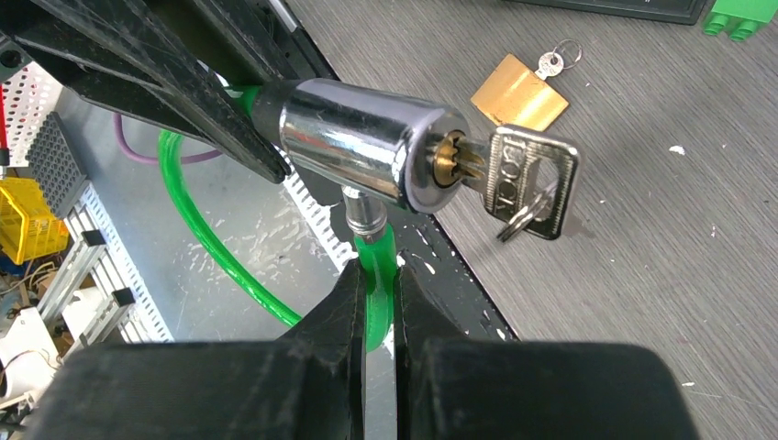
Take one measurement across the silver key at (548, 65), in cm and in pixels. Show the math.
Physical span ≈ 2.3 cm
Opposite edges: (538, 77), (559, 55)
Span in the image = √((559 − 538)² + (77 − 55)²) = 30 px
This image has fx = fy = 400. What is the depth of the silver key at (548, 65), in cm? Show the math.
Depth = focal length × physical span / span in the image = 400 × 2.3 / 30 = 30.7 cm
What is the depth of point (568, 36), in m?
0.317
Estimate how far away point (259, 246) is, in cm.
49.6
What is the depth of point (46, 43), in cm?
10.8
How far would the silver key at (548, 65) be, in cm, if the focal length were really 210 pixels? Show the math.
Depth = focal length × physical span / span in the image = 210 × 2.3 / 30 = 16.1 cm
